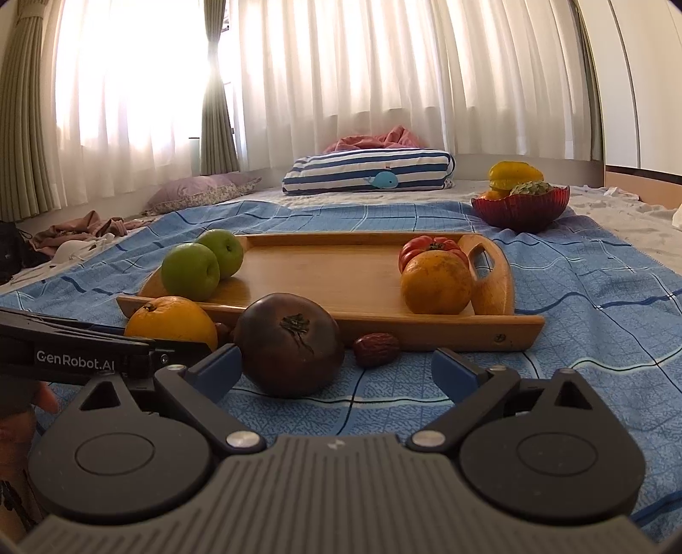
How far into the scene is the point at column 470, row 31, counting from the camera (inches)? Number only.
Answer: 50.4
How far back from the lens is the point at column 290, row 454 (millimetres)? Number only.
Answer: 52
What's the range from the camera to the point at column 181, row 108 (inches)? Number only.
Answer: 60.4
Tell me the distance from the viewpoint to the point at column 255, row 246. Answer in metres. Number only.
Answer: 0.486
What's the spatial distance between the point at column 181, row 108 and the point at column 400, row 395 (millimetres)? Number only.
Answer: 1960
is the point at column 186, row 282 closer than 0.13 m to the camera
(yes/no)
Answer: No.
